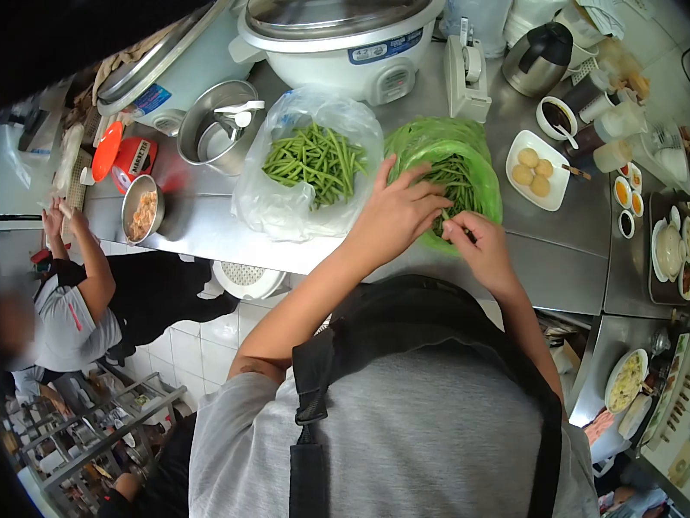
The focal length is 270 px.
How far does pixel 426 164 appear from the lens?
334 mm

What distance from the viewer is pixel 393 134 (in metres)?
0.438

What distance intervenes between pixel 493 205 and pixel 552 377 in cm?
29.6

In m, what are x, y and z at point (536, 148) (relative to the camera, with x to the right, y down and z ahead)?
(0.382, -0.234, 0.402)

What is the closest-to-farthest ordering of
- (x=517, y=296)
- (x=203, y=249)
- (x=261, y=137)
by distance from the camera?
(x=517, y=296) → (x=261, y=137) → (x=203, y=249)

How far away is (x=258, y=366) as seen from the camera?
30.4cm

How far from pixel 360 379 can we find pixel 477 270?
0.206 m

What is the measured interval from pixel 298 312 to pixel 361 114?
318 millimetres

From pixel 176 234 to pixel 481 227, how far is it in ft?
2.158

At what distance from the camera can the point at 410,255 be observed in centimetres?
48.5

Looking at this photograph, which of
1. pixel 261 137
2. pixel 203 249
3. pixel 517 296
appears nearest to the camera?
pixel 517 296

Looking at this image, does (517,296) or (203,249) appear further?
(203,249)

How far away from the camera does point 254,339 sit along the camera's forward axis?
334 mm

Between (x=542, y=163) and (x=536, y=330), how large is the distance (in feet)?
1.158

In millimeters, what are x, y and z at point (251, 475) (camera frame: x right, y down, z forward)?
(-72, 153, 135)

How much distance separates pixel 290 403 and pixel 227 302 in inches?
48.73

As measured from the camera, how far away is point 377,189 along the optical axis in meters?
0.321

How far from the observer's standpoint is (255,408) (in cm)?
22.6

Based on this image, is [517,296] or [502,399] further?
[517,296]

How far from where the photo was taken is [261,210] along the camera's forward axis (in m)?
0.393

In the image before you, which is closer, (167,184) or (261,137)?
(261,137)

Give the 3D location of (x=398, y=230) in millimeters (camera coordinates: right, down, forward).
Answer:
(60, -32, 296)

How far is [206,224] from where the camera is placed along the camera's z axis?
561 millimetres
